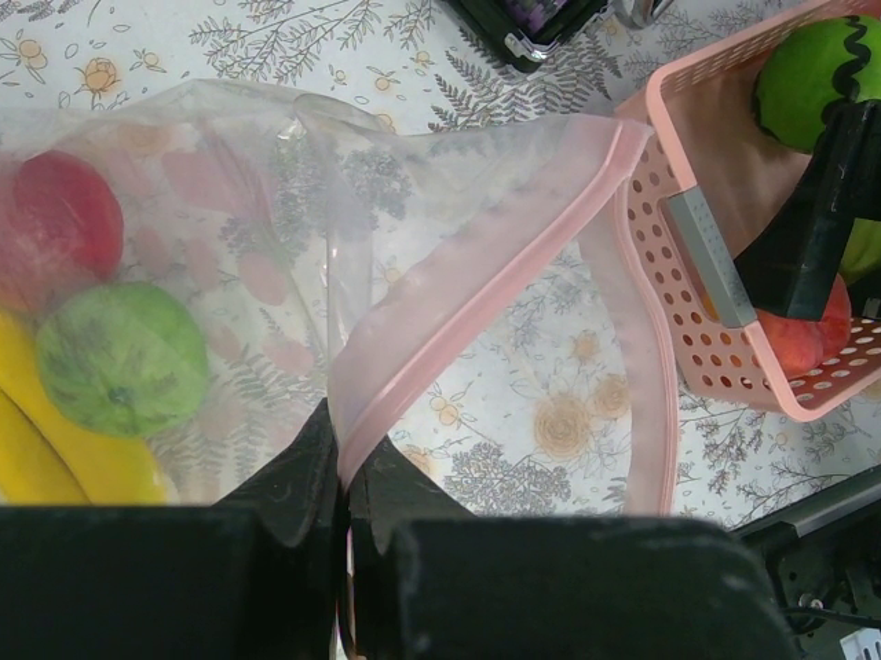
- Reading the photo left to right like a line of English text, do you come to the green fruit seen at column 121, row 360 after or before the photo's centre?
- Before.
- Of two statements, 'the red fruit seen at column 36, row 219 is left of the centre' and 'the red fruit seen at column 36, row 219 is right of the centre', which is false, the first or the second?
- The second.
